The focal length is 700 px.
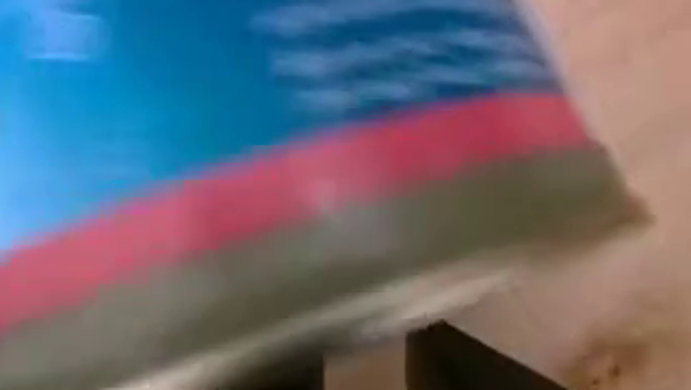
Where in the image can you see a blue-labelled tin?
(202, 115)

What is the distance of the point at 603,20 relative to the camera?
0.127m

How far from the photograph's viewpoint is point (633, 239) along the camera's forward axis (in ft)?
0.408

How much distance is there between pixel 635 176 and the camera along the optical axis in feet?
0.411

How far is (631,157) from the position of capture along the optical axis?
0.412 feet

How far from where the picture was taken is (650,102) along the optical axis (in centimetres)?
12.6

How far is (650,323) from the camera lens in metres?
0.123

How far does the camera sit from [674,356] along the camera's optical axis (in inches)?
4.83

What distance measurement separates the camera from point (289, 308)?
0.051 metres

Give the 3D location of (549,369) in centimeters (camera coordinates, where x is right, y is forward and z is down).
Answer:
(3.5, 12.3, 3.0)

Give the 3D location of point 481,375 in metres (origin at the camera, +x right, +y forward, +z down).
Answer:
(0.015, 0.081, 0.021)
